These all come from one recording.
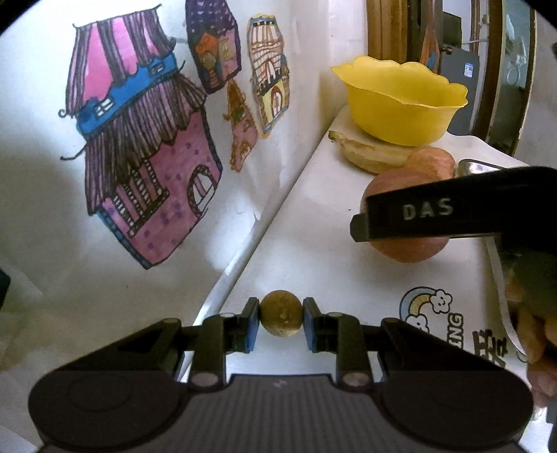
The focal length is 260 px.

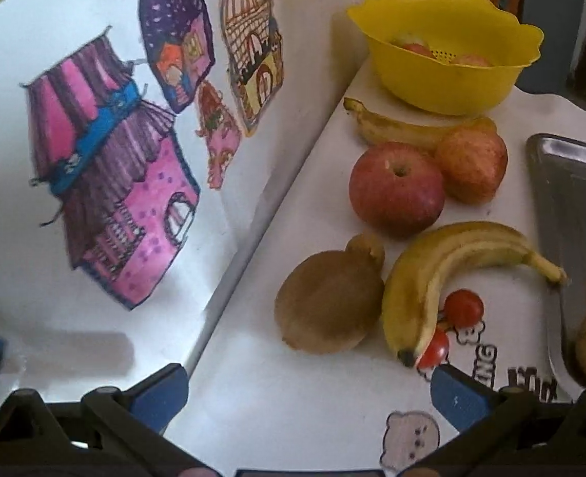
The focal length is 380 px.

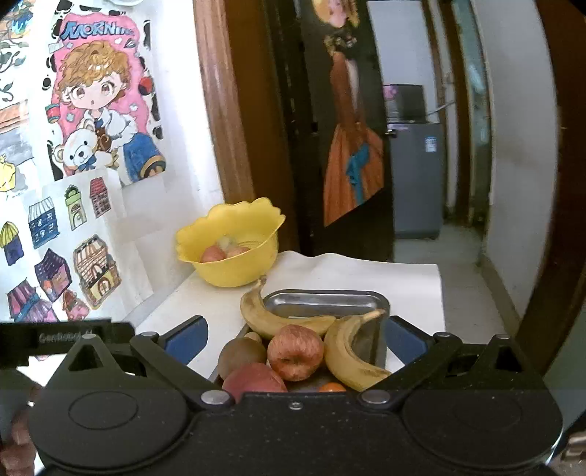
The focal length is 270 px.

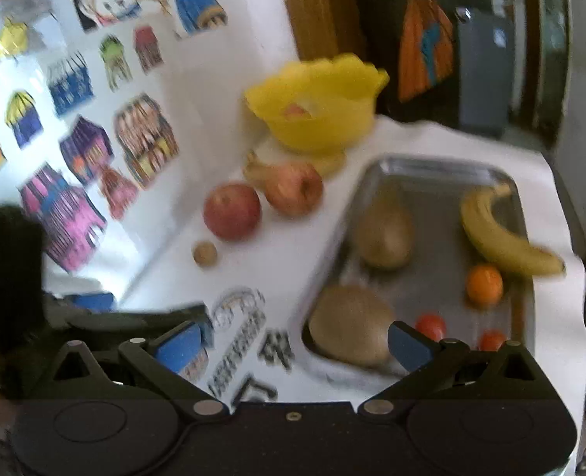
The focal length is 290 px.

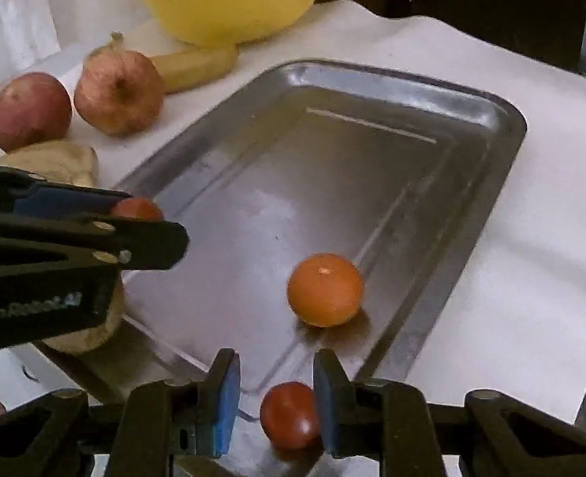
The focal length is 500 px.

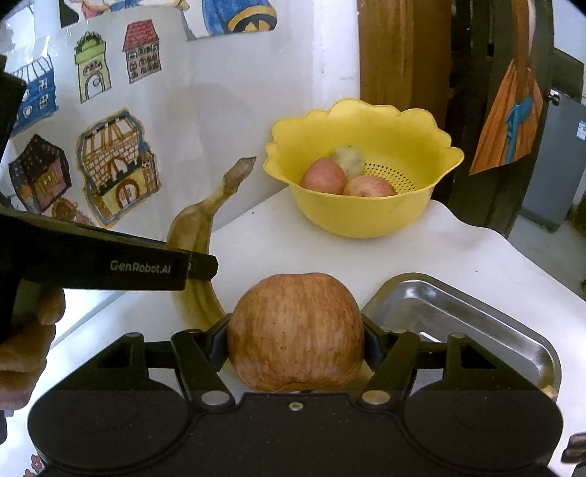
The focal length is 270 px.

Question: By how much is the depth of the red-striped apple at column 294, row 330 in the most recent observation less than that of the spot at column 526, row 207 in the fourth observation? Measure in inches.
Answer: 7.4 inches

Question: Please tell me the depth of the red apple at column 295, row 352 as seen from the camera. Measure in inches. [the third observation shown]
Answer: 11.4 inches

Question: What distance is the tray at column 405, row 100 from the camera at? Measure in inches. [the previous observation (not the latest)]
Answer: 13.8 inches

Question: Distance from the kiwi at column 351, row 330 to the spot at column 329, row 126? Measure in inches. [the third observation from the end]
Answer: 10.8 inches

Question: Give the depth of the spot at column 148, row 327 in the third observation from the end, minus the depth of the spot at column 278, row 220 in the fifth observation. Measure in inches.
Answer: -5.7 inches

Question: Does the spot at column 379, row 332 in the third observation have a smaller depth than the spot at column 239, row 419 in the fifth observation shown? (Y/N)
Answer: N

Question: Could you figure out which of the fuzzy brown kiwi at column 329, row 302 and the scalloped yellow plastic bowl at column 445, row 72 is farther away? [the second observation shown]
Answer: the scalloped yellow plastic bowl

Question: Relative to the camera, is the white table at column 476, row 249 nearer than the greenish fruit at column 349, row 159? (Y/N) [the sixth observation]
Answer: Y

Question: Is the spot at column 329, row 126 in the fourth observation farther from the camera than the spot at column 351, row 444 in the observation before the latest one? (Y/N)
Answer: Y

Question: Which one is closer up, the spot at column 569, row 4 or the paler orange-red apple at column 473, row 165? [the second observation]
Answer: the paler orange-red apple at column 473, row 165

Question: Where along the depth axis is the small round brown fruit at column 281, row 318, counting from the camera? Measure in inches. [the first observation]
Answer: 5.3 inches

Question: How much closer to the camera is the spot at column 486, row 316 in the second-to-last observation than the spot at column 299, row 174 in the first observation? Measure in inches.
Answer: 3.2 inches

